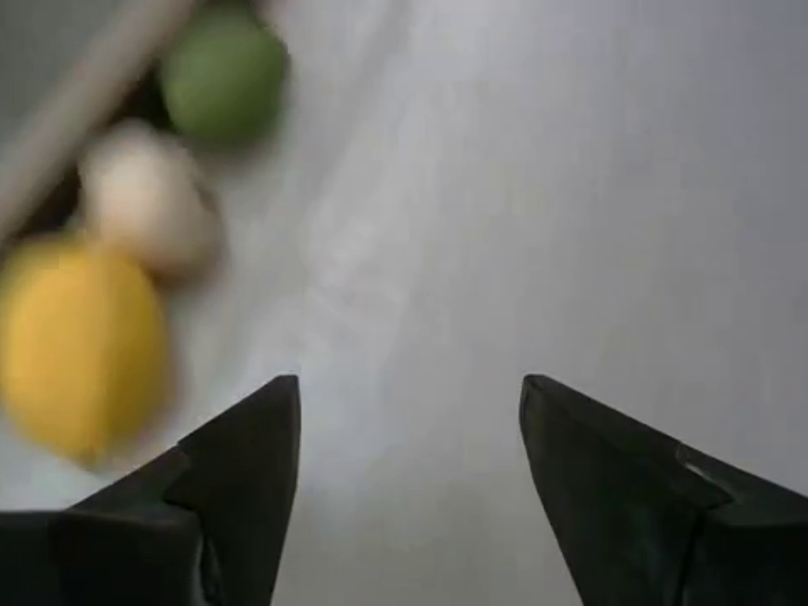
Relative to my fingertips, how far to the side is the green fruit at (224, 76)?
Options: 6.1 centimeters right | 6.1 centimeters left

6.1 centimeters left

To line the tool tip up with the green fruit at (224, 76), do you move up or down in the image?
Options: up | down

up

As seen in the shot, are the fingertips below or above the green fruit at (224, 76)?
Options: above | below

below

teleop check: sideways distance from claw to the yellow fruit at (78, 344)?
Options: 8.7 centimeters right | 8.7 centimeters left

8.7 centimeters left

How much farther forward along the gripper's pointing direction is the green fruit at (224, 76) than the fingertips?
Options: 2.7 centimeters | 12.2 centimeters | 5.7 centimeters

12.2 centimeters

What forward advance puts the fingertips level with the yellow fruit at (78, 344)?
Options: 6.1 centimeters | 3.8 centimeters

3.8 centimeters

